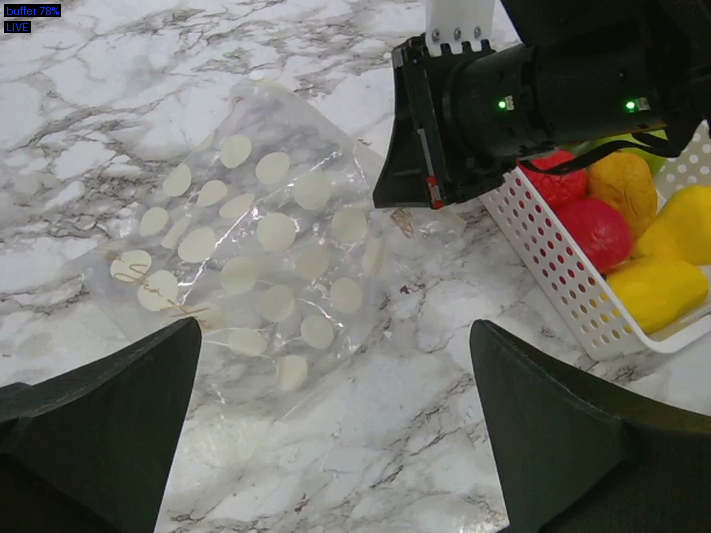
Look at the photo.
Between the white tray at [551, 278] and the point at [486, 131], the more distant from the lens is the white tray at [551, 278].
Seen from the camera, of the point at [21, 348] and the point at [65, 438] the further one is the point at [21, 348].
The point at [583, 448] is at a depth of 3.0 inches.
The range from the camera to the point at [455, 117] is 10.2 inches.
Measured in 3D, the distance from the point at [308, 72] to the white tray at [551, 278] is 13.8 inches.
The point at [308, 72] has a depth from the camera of 20.9 inches.
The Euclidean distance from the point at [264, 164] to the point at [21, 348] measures 10.0 inches.
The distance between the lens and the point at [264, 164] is 14.7 inches.
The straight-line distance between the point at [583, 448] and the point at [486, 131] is 8.0 inches.
